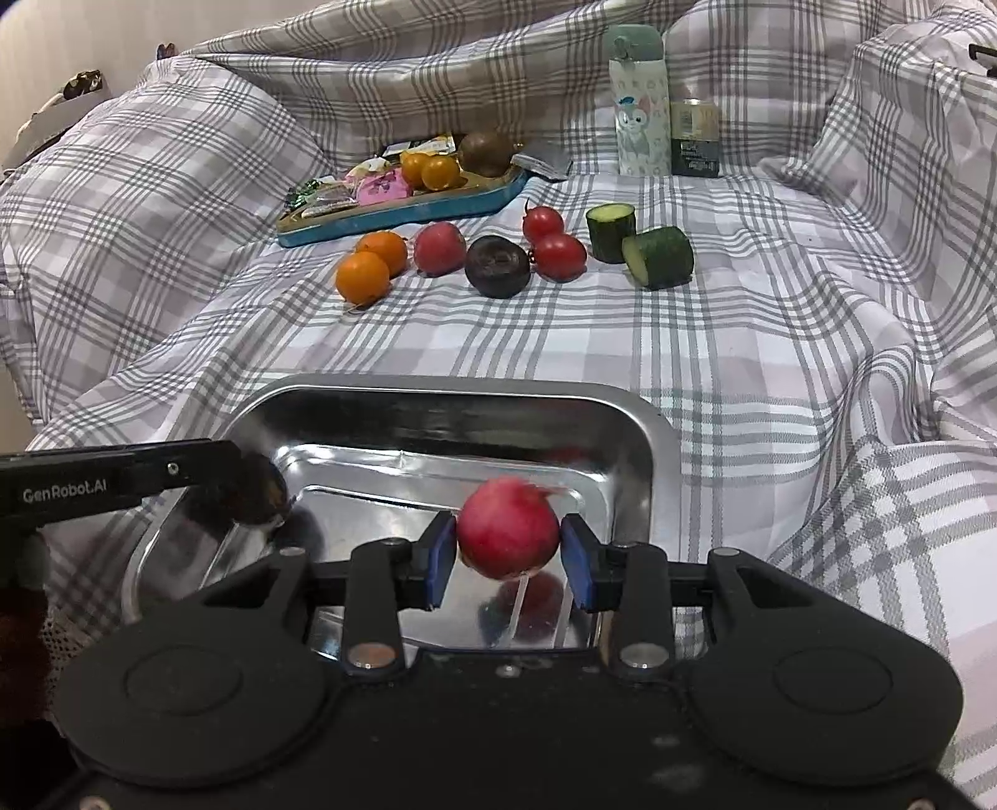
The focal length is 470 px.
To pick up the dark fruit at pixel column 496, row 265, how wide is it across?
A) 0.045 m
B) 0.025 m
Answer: A)
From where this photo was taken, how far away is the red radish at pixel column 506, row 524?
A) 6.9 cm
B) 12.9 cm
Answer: B)
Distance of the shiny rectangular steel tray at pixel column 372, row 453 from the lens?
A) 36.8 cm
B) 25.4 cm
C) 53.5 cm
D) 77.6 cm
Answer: B)
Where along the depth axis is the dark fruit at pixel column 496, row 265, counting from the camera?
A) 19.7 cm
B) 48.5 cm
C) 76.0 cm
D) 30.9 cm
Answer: D)
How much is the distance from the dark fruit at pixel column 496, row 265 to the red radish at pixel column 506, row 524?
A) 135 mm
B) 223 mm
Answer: B)
